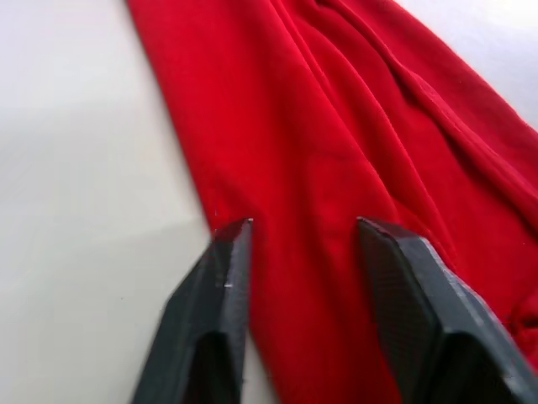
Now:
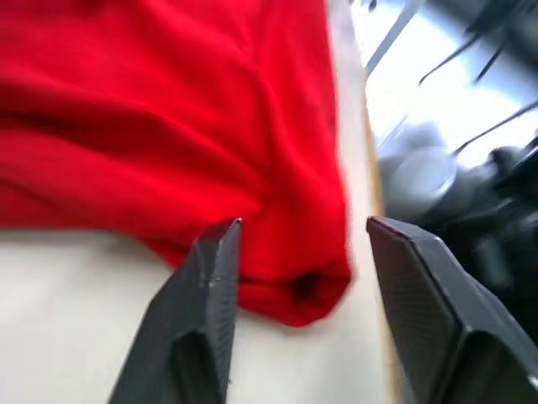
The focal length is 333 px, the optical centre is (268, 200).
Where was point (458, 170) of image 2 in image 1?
out of view
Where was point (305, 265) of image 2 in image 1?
moved
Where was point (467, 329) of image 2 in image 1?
on the gripper
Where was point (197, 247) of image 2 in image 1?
on the gripper
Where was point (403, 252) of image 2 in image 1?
on the gripper
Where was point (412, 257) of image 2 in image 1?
on the gripper
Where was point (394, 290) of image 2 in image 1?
on the gripper
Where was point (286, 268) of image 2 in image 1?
moved
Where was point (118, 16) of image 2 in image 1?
out of view
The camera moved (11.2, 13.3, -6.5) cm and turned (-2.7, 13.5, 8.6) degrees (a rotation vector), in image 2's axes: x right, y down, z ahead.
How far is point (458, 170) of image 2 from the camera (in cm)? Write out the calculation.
Match in image 1: out of view, so can't triangulate
Depth by eye ≈ 36.6 cm
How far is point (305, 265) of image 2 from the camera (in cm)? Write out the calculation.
Match in image 1: it moved, so can't triangulate
Depth by eye ≈ 9.9 cm
